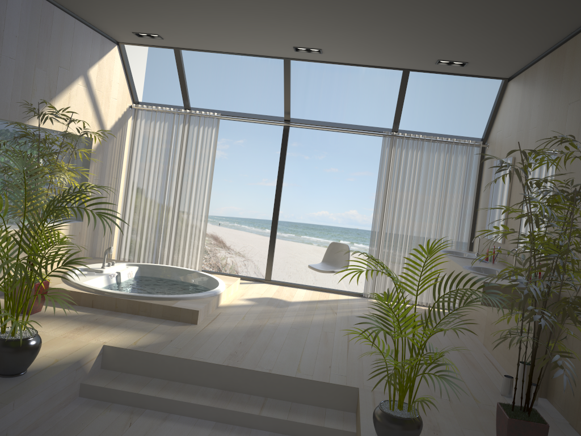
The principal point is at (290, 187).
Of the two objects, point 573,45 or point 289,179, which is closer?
point 573,45

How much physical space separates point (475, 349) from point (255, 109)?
12.9 metres

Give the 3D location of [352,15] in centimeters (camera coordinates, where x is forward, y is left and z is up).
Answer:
(414, -51, 142)

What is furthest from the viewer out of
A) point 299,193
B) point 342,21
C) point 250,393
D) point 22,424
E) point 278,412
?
point 299,193

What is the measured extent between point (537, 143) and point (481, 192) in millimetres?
1741

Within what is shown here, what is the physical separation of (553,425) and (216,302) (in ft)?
9.85

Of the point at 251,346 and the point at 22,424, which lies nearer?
the point at 22,424

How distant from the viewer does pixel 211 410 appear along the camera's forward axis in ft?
10.6

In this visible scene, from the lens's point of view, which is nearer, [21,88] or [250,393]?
[250,393]

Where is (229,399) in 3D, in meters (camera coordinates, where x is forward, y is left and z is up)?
(3.37, 0.41, -1.42)

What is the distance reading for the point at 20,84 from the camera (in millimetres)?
4440

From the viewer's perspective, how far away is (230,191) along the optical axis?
54.1 feet

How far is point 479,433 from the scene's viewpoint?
9.63ft

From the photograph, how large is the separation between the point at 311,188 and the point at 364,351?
496 inches

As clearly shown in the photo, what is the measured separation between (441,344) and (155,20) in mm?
4156

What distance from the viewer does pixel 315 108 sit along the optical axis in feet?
54.8

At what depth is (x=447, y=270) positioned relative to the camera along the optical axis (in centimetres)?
495

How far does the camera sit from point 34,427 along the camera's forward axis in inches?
113

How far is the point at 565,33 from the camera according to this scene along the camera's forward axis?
396cm

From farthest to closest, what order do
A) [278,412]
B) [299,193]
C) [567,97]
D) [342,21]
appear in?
1. [299,193]
2. [342,21]
3. [567,97]
4. [278,412]

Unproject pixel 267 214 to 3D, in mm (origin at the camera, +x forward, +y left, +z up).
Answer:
(16708, 764, -899)

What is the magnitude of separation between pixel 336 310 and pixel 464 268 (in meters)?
1.71

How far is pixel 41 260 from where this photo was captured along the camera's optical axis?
2930mm
